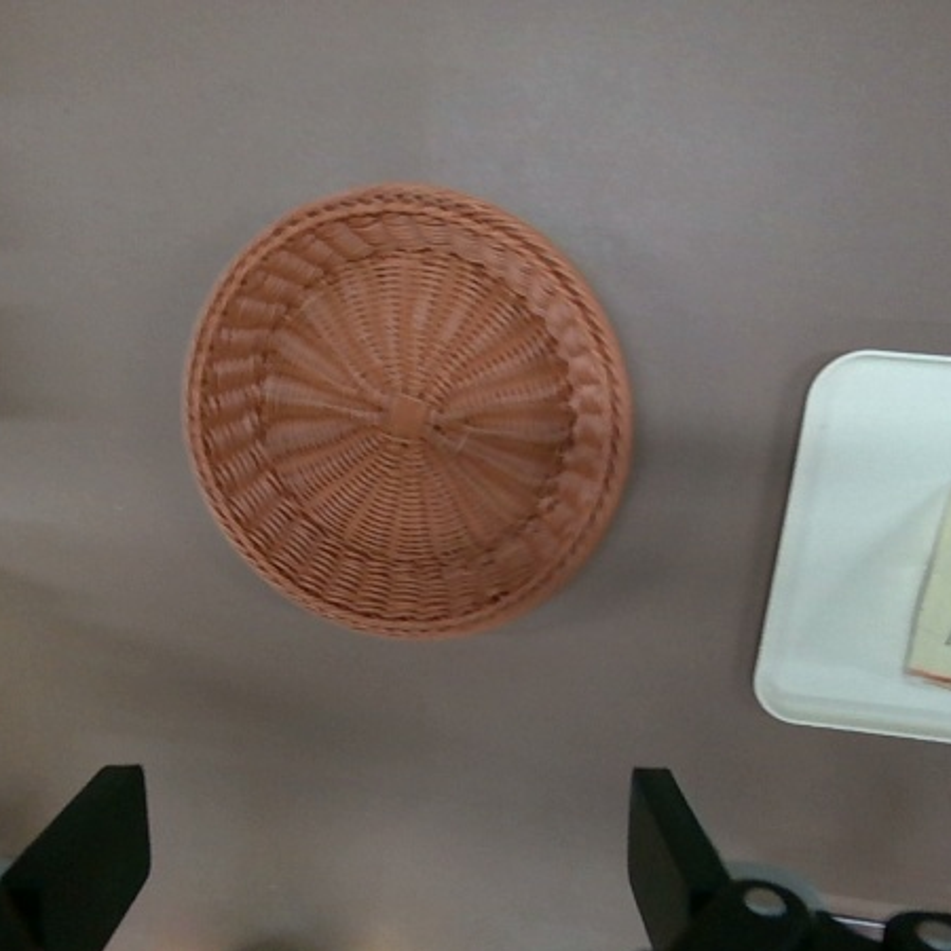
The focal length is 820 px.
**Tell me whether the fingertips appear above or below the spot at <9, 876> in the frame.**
Above.

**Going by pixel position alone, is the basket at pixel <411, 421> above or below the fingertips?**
Above.

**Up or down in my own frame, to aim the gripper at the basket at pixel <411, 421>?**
Up.

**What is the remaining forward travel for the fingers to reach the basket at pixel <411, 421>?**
Approx. 16.2 in.

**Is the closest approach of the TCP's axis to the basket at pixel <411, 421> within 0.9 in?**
No.

